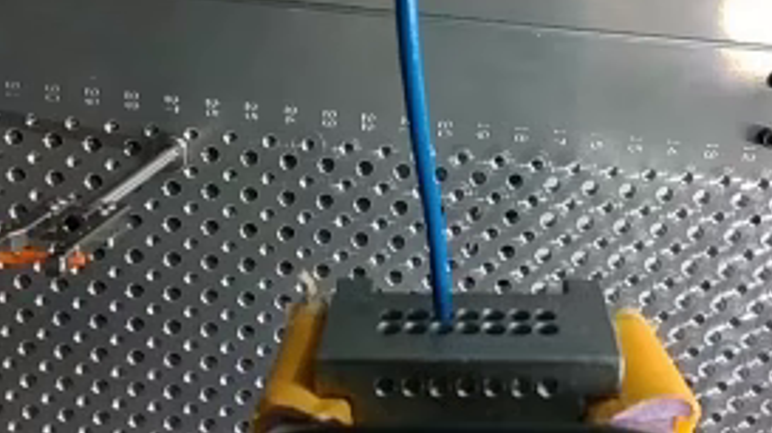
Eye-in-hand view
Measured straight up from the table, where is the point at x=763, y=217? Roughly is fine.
0cm

